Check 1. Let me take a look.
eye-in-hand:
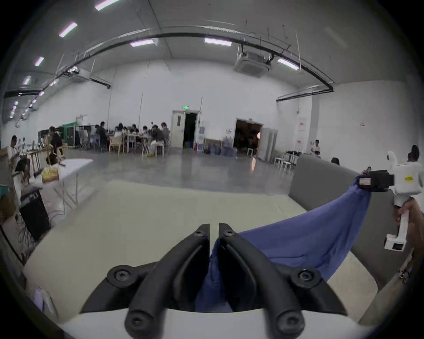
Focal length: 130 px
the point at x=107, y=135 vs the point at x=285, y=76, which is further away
point at x=285, y=76
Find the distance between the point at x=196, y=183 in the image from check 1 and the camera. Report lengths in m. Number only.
2.63
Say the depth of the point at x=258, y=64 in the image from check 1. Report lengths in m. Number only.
2.63
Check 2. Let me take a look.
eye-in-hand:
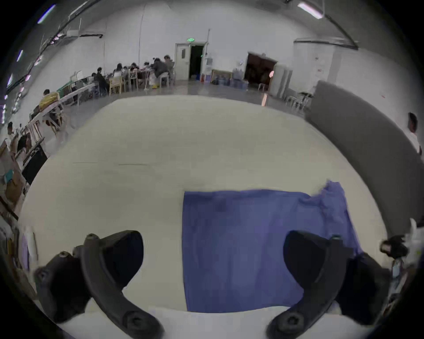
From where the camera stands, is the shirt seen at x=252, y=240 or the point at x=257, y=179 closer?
shirt seen at x=252, y=240
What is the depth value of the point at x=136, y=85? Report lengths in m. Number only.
3.66
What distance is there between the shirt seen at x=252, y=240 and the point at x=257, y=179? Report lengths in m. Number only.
0.17
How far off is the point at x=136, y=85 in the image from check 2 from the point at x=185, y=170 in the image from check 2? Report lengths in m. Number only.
5.58
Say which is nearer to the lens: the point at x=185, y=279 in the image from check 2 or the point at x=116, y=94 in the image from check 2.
point at x=185, y=279 in the image from check 2
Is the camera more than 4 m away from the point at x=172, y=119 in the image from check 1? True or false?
True.
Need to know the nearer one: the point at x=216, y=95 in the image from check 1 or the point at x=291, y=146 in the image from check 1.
point at x=216, y=95 in the image from check 1
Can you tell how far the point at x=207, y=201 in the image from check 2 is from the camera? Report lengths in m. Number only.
0.28
